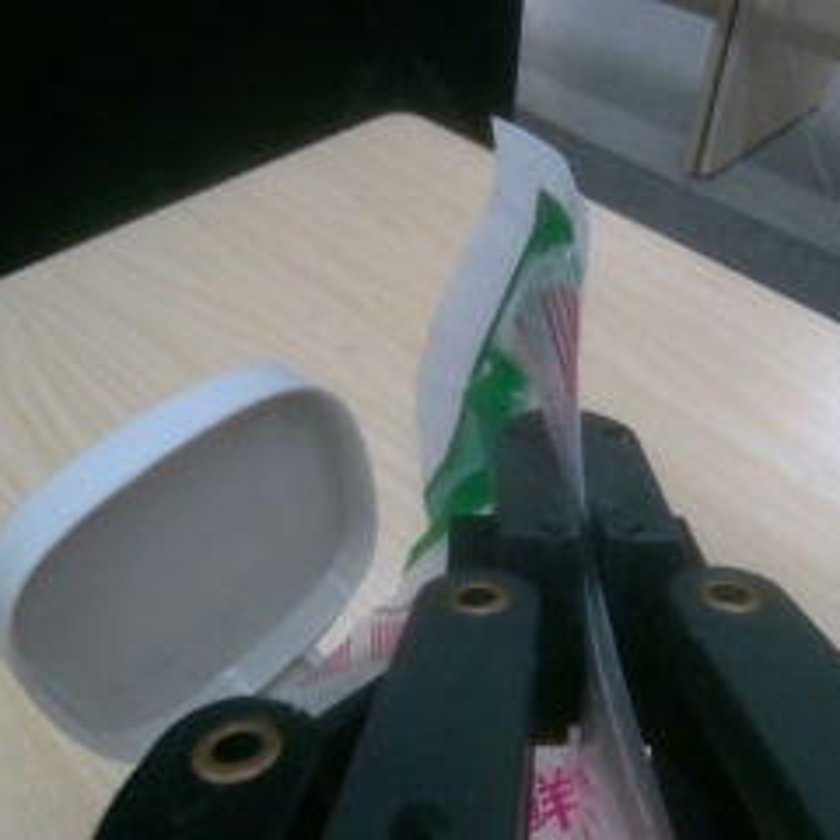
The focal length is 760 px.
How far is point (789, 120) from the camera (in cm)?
184.3
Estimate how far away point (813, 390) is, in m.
0.39
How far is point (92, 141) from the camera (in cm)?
71.3
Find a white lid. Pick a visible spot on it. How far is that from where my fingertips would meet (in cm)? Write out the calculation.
Where the fingertips would meet: at (544, 464), depth ≈ 11.2 cm
White lid: at (173, 568), depth ≈ 14.1 cm
Forward = object depth - fingertip depth = 14.1 - 11.2 = 2.9 cm
Right of the fingertips ≈ -6.6 cm
Down from the fingertips ≈ 2.1 cm
Distance = √(forward² + right² + down²) = √(2.9² + (-6.6)² + 2.1²) = 7.5 cm
